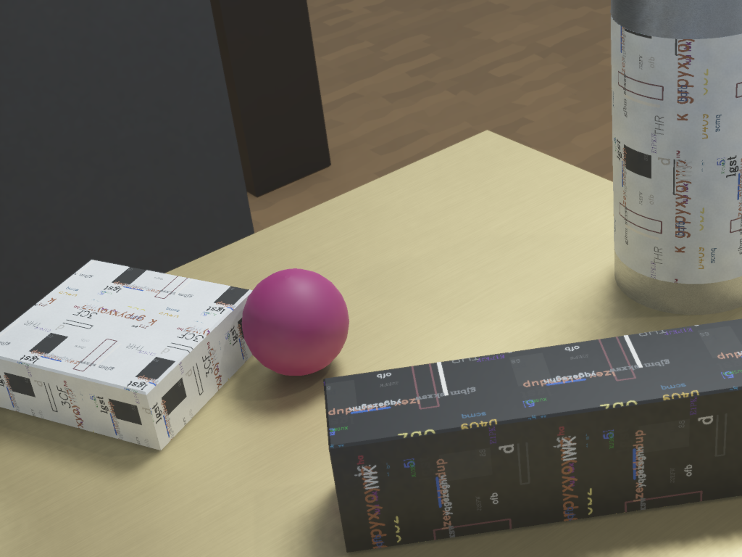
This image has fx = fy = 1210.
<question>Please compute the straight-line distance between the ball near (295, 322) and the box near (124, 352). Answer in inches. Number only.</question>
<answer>2.7</answer>
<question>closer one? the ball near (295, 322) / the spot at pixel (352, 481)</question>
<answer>spot at pixel (352, 481)</answer>
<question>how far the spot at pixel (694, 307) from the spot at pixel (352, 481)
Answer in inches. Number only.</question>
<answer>7.2</answer>
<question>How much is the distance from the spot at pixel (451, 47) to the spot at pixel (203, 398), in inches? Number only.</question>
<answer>86.7</answer>
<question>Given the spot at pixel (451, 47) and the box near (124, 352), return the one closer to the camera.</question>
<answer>box near (124, 352)</answer>
